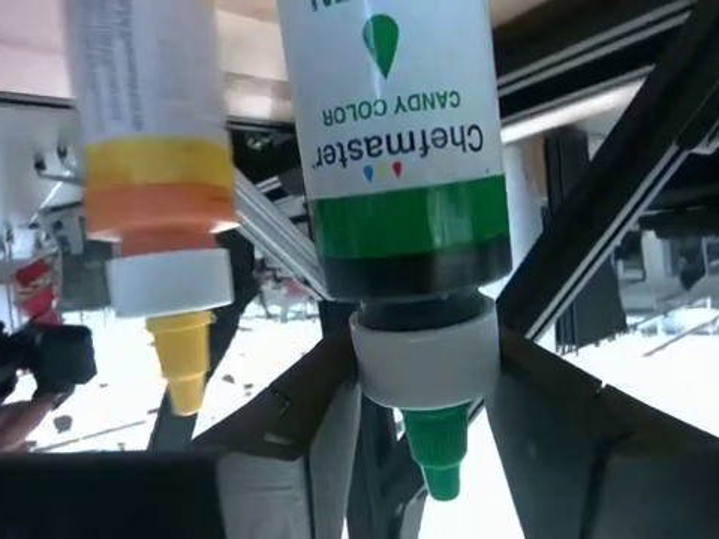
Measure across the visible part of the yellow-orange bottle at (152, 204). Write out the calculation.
Real size ≈ 3.3 cm
Edges: (85, 212), (232, 195)
Size in pixels = √((232 − 85)² + (212 − 195)²) = 148 px
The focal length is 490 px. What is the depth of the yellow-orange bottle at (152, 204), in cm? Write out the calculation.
Depth = focal length × real size / size in pixels = 490 × 3.3 / 148 = 10.9 cm
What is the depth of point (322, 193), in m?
0.083
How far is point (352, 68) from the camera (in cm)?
7.5
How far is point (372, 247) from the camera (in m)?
0.081
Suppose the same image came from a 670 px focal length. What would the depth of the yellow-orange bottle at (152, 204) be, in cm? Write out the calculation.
Depth = focal length × real size / size in pixels = 670 × 3.3 / 148 = 14.9 cm
